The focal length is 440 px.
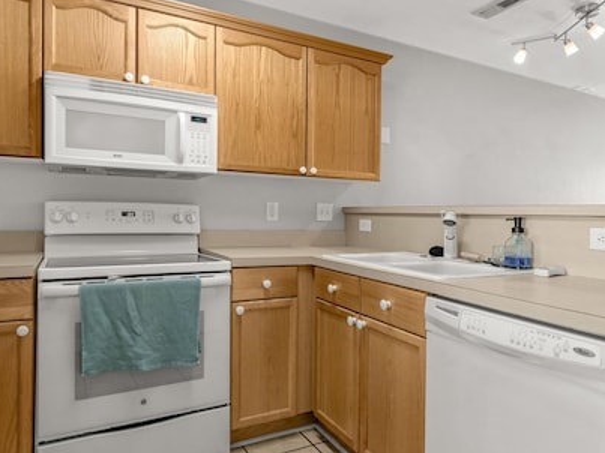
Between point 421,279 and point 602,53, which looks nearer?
point 421,279

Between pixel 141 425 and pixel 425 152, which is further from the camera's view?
pixel 425 152

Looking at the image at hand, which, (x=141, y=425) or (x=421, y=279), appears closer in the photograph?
(x=421, y=279)

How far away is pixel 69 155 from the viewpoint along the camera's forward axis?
189cm

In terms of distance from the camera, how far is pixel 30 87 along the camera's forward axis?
74.0 inches

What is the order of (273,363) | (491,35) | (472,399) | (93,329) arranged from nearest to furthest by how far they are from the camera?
(472,399) → (93,329) → (273,363) → (491,35)

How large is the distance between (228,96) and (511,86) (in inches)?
113

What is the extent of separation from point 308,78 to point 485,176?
2.06 metres

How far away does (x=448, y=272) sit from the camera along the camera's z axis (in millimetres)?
1991

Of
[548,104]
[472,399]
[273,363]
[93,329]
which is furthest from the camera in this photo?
[548,104]

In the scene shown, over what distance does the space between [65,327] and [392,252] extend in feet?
5.33

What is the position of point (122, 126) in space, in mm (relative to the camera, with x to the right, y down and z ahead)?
(-806, -448, 2001)

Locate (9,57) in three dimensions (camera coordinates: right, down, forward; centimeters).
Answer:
(-120, -69, 184)

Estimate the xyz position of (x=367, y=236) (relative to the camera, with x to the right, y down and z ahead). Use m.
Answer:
(0.41, 0.06, 2.81)

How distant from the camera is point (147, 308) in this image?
1769 mm

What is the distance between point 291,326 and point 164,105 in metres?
1.19

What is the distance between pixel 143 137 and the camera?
2.05 metres

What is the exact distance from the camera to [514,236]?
5.87ft

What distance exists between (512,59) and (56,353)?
12.4 ft

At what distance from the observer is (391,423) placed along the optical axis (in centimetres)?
165

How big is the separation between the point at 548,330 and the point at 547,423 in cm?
23

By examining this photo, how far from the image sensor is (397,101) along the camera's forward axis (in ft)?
10.8

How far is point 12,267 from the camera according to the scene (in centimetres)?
162
